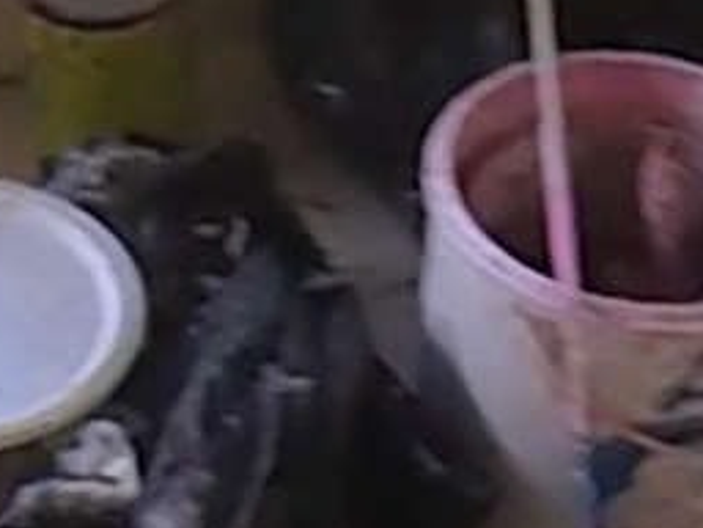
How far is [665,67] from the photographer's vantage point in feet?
2.79

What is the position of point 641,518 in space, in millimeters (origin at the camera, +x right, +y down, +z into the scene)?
(132, 116, 807)

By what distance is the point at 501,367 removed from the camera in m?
0.81

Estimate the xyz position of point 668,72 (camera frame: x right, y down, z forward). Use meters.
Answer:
(0.153, -0.093, 0.846)

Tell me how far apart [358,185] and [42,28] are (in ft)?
0.72

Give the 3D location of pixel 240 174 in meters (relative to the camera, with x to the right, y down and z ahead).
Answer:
(-0.057, -0.046, 0.872)

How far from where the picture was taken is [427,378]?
88.1 cm

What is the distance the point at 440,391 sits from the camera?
0.87 metres

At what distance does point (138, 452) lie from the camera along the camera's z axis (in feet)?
2.50

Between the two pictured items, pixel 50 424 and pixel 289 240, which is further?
pixel 289 240

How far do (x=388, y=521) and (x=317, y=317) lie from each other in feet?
0.32

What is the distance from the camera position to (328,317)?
2.566 feet

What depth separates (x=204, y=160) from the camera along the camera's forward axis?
0.87 meters

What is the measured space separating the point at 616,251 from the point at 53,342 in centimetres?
28.9

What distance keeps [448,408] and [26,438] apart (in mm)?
221

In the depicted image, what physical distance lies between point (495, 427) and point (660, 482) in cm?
8.1

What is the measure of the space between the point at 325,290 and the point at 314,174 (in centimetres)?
27.8

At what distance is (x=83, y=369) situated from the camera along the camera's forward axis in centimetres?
76.7

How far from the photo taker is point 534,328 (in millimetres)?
725

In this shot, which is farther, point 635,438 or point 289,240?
point 289,240
